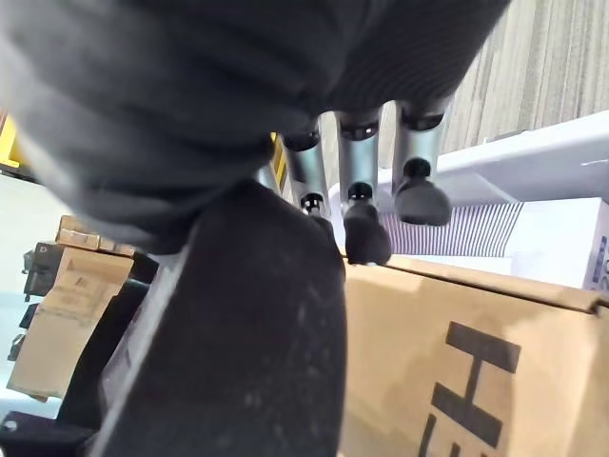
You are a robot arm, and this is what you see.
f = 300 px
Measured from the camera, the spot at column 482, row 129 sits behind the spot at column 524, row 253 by 60 cm.
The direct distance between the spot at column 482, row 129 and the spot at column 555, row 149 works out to 77 cm.
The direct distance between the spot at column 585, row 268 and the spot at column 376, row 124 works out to 20 cm.
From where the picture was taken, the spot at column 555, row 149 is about 21 cm away.
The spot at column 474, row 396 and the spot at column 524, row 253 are 15 cm apart.
